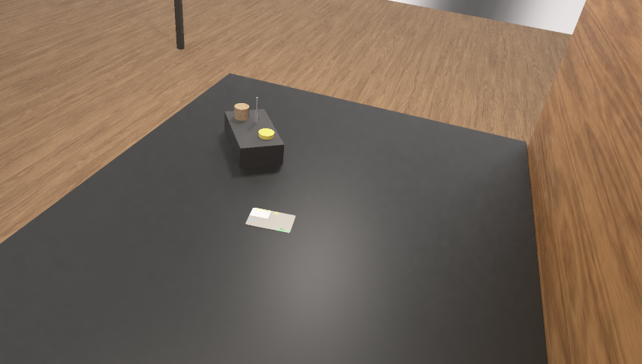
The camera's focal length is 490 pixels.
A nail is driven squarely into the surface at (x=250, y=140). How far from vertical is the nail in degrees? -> 0°.
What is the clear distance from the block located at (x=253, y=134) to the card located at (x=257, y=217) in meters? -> 0.142 m.
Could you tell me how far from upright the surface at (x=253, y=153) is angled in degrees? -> 0°.
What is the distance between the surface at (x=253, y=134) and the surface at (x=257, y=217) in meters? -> 0.236 m.
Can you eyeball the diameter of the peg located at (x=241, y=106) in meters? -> 0.034 m.
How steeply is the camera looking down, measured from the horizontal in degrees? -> 34°.
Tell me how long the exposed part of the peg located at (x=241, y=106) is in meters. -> 0.029 m.
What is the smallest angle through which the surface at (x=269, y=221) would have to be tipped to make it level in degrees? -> 0°.
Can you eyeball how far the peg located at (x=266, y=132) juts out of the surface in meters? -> 0.009 m.
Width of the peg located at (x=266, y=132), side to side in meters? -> 0.035 m.
